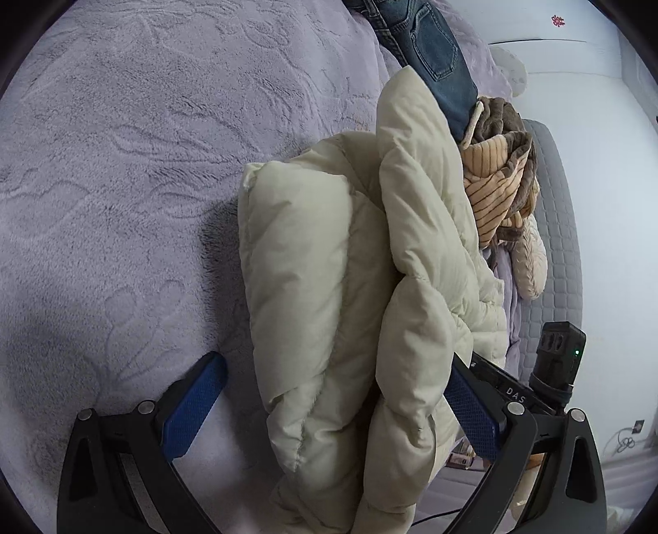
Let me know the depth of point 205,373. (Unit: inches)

3.1 inches

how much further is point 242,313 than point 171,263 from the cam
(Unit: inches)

1.0 inches

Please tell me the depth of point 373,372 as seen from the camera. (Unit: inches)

3.3 inches

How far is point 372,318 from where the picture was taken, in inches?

3.2 inches

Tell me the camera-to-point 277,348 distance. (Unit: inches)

2.9 inches

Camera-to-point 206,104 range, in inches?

3.0 inches

